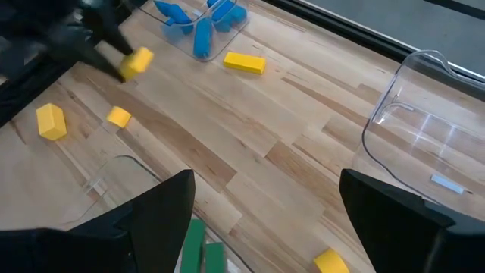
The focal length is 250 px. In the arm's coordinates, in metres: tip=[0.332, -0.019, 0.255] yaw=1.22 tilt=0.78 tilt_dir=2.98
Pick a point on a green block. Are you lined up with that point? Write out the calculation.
Green block: pixel (214, 249)
Where the gripper would land if it went straight down: (290, 222)
Error right in the picture ≈ -0.104 m
Error up in the picture ≈ -0.035 m
Picture right, in the arm's axes = (cos(yaw), sin(yaw)) = (cos(1.22), sin(1.22)) = (0.344, 0.939)
Picture up, in the arm's axes = (-sin(yaw), cos(yaw)) = (-0.939, 0.344)
Move = error right · picture right + error up · picture up = -0.104 · (0.344, 0.939) + (-0.035) · (-0.939, 0.344) = (-0.003, -0.110) m
New position = tip + move = (0.332, -0.019) + (-0.003, -0.110) = (0.329, -0.129) m
Length of the move = √((-0.003)² + (-0.110)²) = 0.110 m
Lined up (within 0.02 m)? 0.110 ≥ 0.02, so no
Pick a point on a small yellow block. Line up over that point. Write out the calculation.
Small yellow block: pixel (246, 63)
Where the gripper would land if it went straight down: (290, 222)
Error right in the picture ≈ -0.062 m
Error up in the picture ≈ 0.279 m
Picture right, in the arm's axes = (cos(yaw), sin(yaw)) = (cos(1.22), sin(1.22)) = (0.344, 0.939)
Picture up, in the arm's axes = (-sin(yaw), cos(yaw)) = (-0.939, 0.344)
Move = error right · picture right + error up · picture up = -0.062 · (0.344, 0.939) + 0.279 · (-0.939, 0.344) = (-0.283, 0.038) m
New position = tip + move = (0.332, -0.019) + (-0.283, 0.038) = (0.049, 0.019) m
Length of the move = √((-0.283)² + 0.038²) = 0.286 m
Lined up before moving (within 0.02 m)? 0.286 ≥ 0.02, so no
